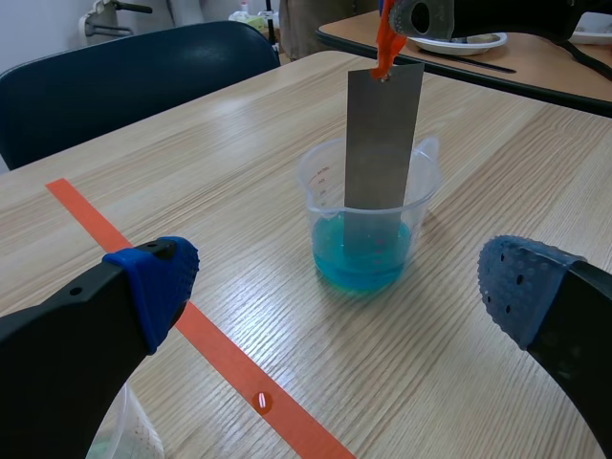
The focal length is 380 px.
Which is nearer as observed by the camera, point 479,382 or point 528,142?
point 479,382

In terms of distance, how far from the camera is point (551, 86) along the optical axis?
534 millimetres

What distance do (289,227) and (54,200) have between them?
9.87 inches

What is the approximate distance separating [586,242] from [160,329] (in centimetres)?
34.4

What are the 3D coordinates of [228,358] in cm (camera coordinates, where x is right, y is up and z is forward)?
(-5.3, -7.9, 24.5)

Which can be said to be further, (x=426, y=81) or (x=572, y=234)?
(x=426, y=81)

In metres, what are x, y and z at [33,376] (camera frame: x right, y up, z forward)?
(-0.045, -0.023, 0.061)

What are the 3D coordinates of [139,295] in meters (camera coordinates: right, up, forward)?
(-0.039, -0.014, 0.086)

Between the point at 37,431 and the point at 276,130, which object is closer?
the point at 37,431

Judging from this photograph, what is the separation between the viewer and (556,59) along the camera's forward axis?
61.6 cm

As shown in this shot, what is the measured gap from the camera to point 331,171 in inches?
11.35

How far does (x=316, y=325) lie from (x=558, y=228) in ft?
0.763

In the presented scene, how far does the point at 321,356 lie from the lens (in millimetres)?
244

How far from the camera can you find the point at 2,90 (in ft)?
1.474

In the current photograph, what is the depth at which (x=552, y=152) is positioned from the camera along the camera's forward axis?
1.354ft

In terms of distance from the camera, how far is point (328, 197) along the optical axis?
30.0 centimetres

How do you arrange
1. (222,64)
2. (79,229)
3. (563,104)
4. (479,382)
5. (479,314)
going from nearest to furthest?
(479,382) < (479,314) < (79,229) < (563,104) < (222,64)

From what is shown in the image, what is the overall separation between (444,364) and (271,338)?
0.372 ft

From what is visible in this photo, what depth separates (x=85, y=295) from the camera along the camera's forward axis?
0.239 ft

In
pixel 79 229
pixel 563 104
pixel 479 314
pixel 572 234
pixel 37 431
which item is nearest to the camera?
pixel 37 431

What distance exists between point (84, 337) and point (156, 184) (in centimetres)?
35.5

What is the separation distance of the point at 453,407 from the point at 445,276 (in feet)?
0.335

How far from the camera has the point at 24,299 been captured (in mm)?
287
